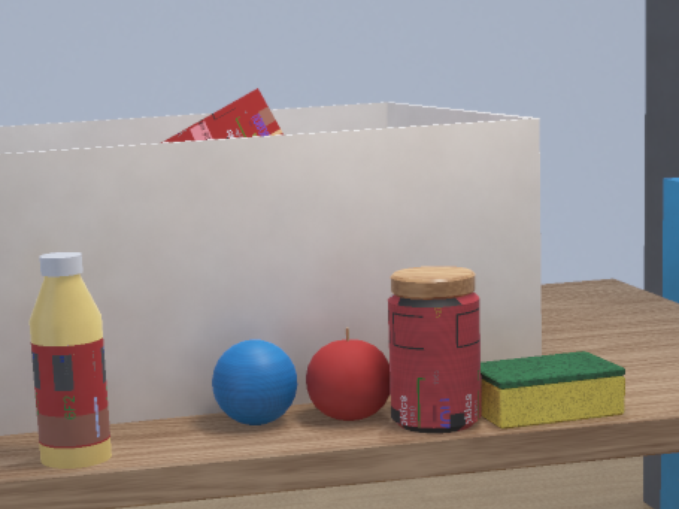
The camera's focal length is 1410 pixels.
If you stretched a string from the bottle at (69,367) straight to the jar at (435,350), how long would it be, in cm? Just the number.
26.7
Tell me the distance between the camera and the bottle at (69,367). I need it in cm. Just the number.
99.0
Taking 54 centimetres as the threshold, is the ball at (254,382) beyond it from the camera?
yes
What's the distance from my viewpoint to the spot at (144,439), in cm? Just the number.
106.9
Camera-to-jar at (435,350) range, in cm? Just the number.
104.4
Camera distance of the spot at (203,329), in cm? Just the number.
112.7
